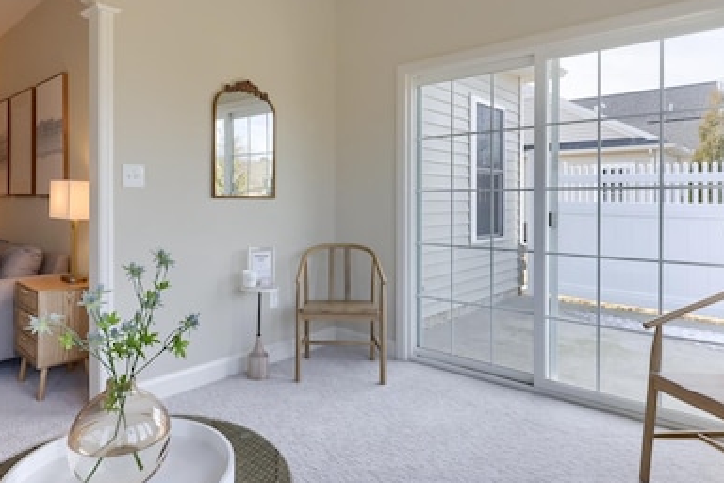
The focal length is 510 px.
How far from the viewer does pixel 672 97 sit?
2.80 metres

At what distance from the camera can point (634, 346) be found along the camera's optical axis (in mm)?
3118

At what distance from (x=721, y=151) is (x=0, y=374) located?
14.6ft

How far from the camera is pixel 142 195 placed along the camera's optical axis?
2.86m

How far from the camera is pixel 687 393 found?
2.15 meters

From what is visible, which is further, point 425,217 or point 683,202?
point 425,217

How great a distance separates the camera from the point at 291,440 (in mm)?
2579

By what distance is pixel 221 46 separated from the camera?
10.6ft

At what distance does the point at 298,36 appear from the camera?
3778 millimetres

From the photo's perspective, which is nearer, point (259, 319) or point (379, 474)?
point (379, 474)

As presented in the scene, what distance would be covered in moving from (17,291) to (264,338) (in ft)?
5.43

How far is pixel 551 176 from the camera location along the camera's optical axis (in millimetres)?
3202

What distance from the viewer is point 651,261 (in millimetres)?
2928

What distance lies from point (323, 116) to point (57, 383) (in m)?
2.68

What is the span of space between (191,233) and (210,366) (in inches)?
34.8

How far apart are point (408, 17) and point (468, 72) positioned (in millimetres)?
632

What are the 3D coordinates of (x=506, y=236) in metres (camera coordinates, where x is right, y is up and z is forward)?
(0.92, 0.04, 3.49)

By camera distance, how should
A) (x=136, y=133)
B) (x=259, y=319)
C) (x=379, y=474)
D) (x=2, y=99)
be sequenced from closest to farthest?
(x=379, y=474) → (x=136, y=133) → (x=259, y=319) → (x=2, y=99)

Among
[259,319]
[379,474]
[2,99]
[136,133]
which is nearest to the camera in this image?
[379,474]

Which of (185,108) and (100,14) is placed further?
(185,108)

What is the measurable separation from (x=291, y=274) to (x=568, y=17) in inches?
96.6

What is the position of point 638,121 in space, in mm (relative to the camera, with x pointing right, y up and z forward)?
(1462, 654, 2901)

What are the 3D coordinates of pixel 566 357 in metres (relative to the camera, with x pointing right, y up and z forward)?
(1.20, -0.68, 3.30)
